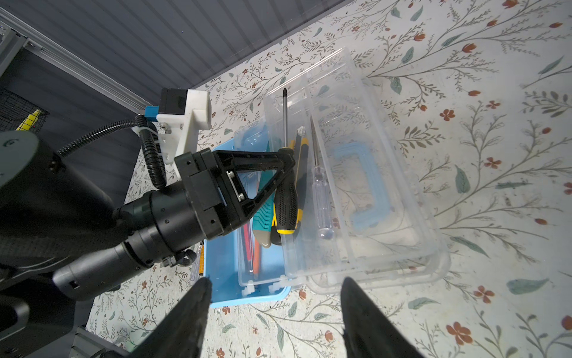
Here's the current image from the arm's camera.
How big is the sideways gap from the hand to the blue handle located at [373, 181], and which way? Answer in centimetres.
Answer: 15.2 centimetres to the right
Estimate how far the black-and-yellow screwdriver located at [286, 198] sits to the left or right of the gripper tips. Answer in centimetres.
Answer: 1.4 centimetres to the right
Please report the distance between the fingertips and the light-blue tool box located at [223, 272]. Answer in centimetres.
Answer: 29.1 centimetres
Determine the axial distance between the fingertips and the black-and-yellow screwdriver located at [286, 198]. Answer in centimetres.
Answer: 11.7 centimetres
